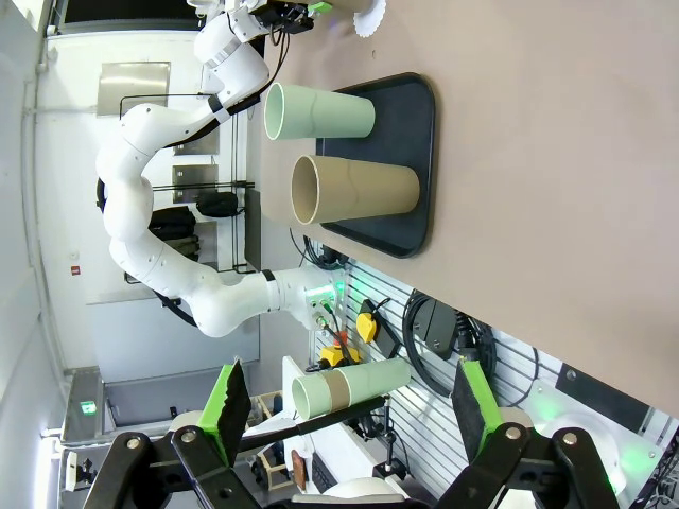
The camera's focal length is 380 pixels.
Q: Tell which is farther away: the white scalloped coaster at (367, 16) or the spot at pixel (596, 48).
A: white scalloped coaster at (367, 16)
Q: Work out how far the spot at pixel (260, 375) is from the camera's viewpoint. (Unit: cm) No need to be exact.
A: 460
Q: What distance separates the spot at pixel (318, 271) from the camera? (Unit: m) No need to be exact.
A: 1.03
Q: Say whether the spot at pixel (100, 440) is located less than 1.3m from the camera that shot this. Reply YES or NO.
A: NO
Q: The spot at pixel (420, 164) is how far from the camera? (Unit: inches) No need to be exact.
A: 20
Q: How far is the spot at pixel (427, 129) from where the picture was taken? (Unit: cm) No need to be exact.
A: 48
